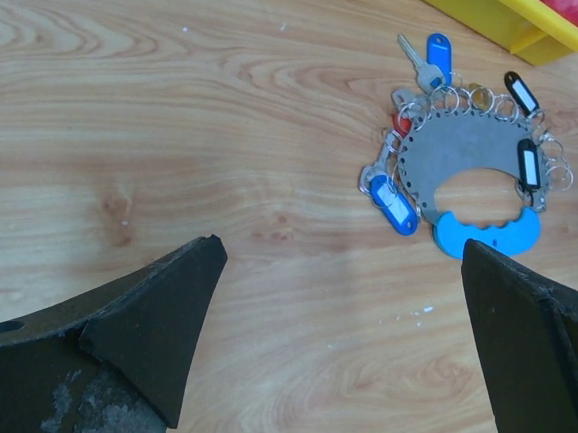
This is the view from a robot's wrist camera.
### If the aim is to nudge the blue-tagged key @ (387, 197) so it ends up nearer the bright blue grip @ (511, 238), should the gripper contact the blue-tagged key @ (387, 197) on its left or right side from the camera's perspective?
left

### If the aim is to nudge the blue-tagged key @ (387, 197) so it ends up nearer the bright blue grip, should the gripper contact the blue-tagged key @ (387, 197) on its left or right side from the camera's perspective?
left

